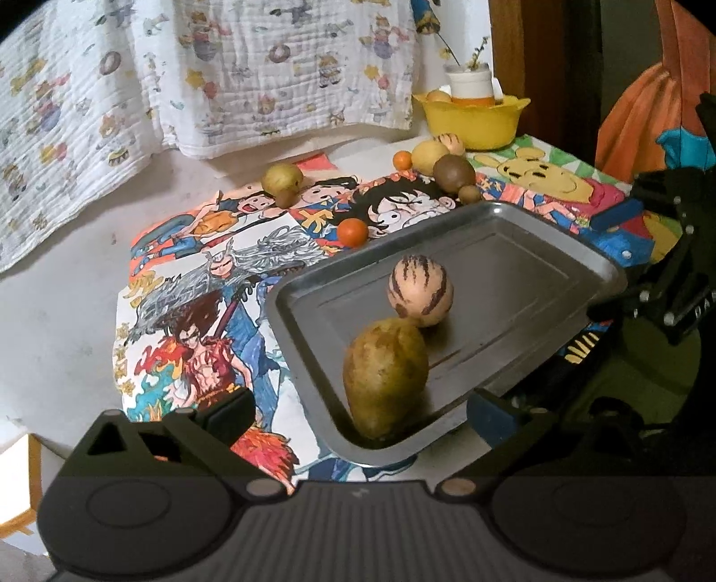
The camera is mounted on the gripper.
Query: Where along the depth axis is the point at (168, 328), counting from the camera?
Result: 0.284 metres or so.
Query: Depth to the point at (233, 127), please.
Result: Roughly 0.407 metres.
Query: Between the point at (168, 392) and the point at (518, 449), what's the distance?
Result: Around 0.269 metres, point to point.
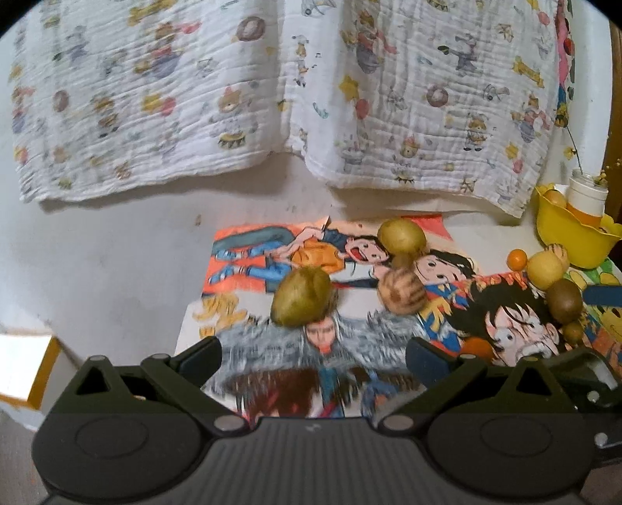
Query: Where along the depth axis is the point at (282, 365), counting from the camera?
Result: 0.245 metres or so.
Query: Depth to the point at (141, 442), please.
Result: Roughly 0.045 metres.
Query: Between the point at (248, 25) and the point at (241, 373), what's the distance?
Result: Around 0.382 metres, point to point.
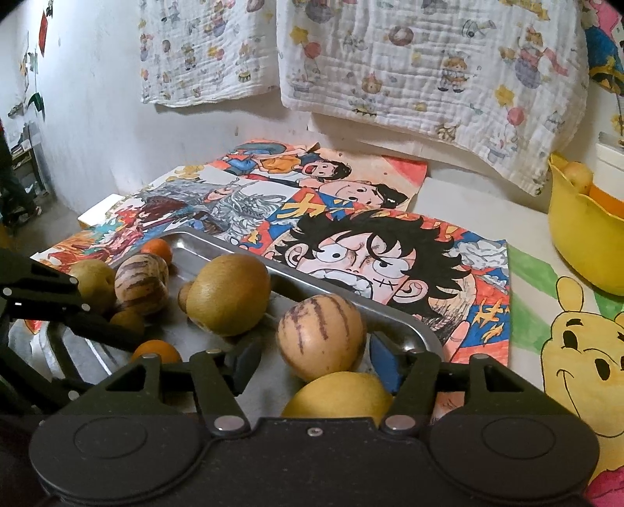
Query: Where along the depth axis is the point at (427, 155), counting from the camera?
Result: 0.405 metres or so.
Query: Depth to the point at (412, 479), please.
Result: Roughly 0.039 metres.
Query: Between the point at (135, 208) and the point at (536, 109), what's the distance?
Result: Around 0.565 metres, point to point.
